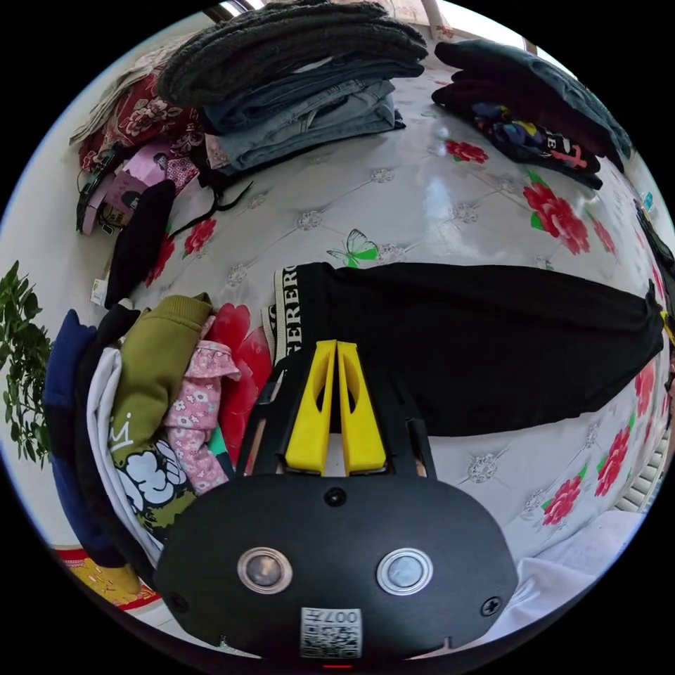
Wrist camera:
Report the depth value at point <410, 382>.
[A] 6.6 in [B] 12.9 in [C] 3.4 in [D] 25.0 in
A
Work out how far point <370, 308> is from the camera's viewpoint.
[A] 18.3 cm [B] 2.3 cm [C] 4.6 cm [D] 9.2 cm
A
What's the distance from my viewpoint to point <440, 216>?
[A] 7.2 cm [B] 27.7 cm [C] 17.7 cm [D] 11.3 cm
C
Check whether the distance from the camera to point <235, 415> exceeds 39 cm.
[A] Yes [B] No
B
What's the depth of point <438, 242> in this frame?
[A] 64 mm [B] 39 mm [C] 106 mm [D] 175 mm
D
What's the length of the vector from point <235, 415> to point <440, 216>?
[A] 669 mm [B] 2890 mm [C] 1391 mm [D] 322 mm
D
